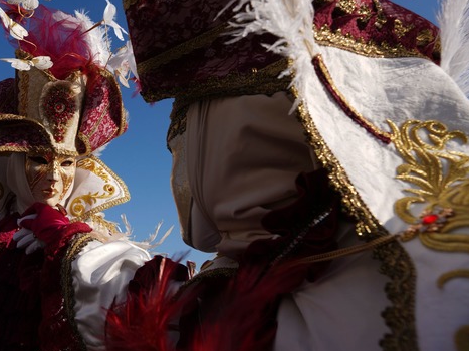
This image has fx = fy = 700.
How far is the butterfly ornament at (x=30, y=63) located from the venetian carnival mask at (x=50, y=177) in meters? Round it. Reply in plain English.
Going straight from the butterfly ornament at (x=30, y=63) to the venetian carnival mask at (x=50, y=177) covers 0.4 metres.
